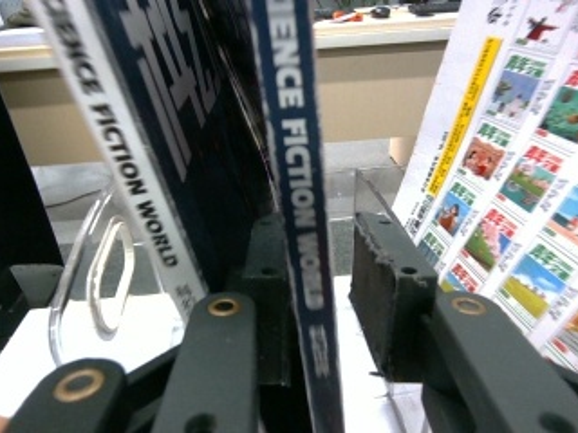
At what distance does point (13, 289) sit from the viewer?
1300mm

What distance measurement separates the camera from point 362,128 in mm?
1468

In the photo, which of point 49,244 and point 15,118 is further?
point 15,118

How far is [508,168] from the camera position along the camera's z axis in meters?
0.199

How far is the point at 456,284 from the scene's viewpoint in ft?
0.722

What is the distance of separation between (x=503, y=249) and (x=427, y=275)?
0.145 meters

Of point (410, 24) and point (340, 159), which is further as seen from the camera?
point (340, 159)

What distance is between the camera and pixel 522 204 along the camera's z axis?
0.188m

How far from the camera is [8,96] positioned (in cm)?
132.3

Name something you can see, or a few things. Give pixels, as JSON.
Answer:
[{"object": "thin dark-blue magazine", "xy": [291, 163]}, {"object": "clear acrylic stand", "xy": [93, 278]}]

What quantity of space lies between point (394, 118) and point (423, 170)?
1.278 meters

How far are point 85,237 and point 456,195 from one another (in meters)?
0.200

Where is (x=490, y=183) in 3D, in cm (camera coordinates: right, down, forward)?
(10.7, -1.8, 20.7)

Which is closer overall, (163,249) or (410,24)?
(163,249)

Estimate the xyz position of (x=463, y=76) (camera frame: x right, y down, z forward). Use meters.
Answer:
(0.100, -0.080, 0.223)

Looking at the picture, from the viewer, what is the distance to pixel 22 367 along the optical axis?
0.299 m

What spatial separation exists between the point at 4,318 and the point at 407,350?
1512mm

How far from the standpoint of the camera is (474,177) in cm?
21.8
